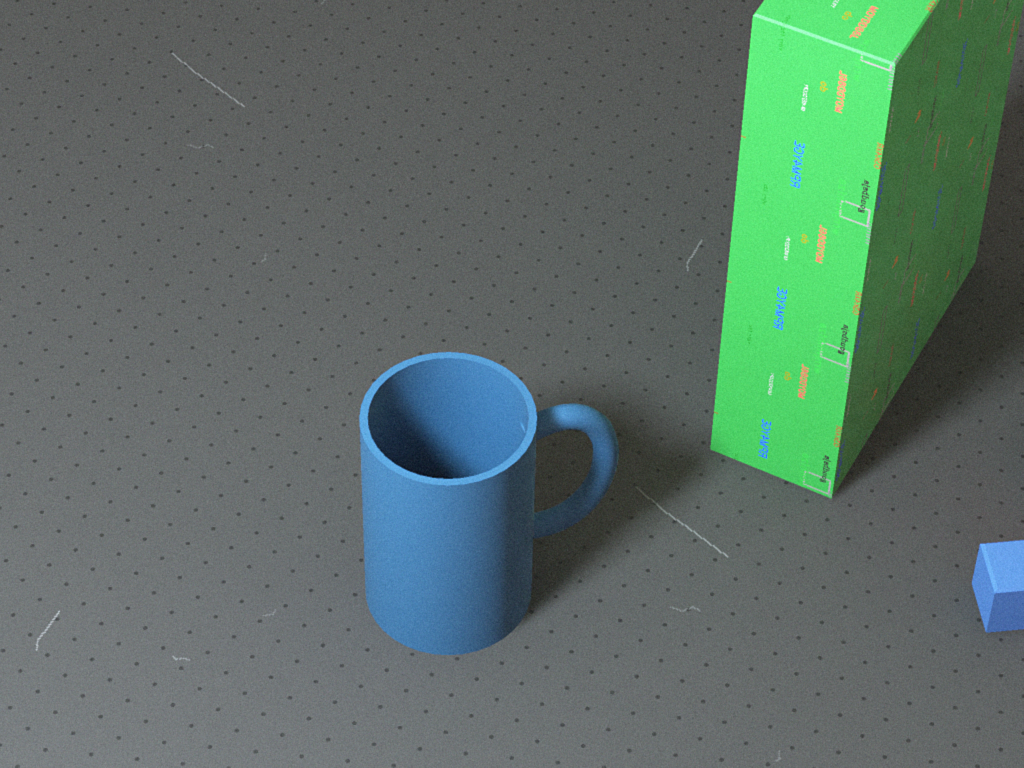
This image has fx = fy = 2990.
<question>Can you measure the mug at 466,528 to the box at 851,215, in centimeters?</question>
<answer>18.2</answer>
<question>What's the camera depth reading for the mug at 466,528, in centimeters?</question>
<answer>110.0</answer>
<question>Estimate how far from the lens the box at 851,215 is. [centimeters]</question>
<answer>109.7</answer>
<question>Identify whichever of pixel 463,601 and pixel 1017,59 lies farther from the camera.</question>
<answer>pixel 1017,59</answer>
<question>What's the range from the camera to pixel 1005,424, in centimeters?</question>
<answer>124.0</answer>
<question>How far from pixel 1017,59 is pixel 828,405, in centimeters?</question>
<answer>29.3</answer>
<question>What distance is pixel 738,728 from the camera at, in centimeters?</question>
<answer>113.5</answer>
<question>What's the z-distance of pixel 828,405 from the camera, in centimeters?</question>
<answer>117.4</answer>
